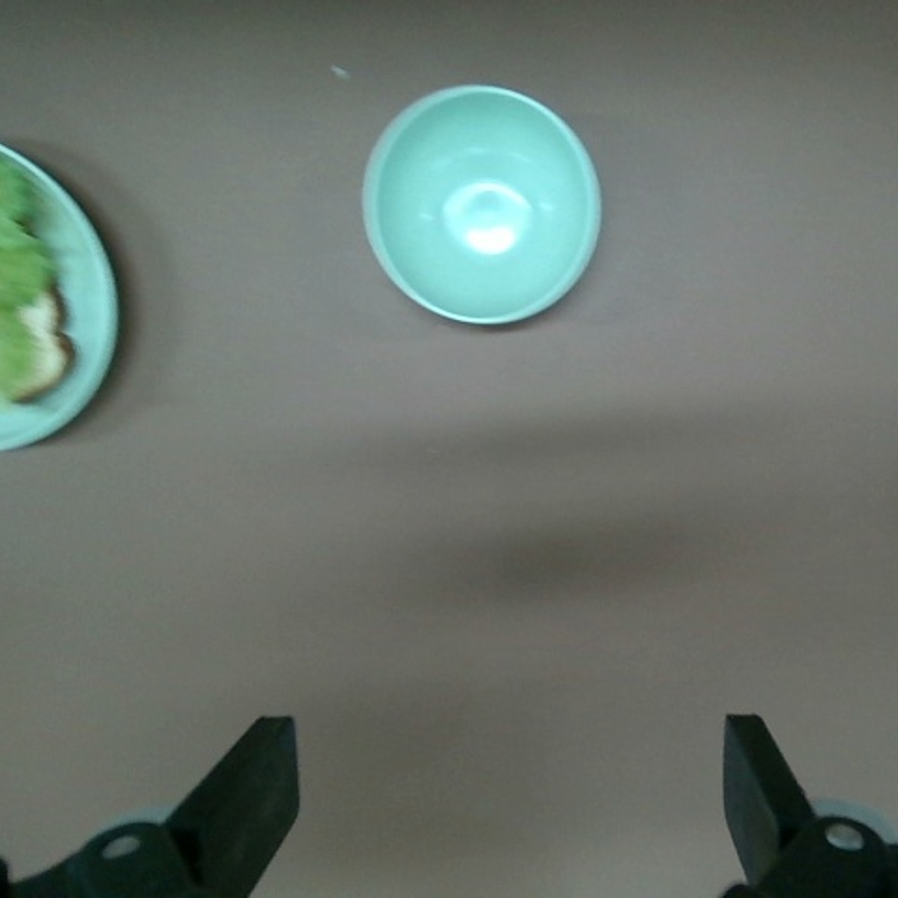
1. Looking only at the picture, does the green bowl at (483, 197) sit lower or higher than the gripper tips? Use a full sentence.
In the picture, the green bowl at (483, 197) appears higher than the gripper tips.
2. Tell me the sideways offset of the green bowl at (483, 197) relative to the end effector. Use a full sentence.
The left-right offset of the green bowl at (483, 197) with respect to the end effector is 37 mm left.
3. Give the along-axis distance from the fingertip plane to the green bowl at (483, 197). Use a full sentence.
The remaining forward travel before the fingers are even with the green bowl at (483, 197) is 314 mm.
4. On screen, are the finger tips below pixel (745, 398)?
Yes.
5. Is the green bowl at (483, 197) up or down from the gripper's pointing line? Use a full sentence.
To aim directly at the green bowl at (483, 197), the end effector must shift, in its own frame, up.
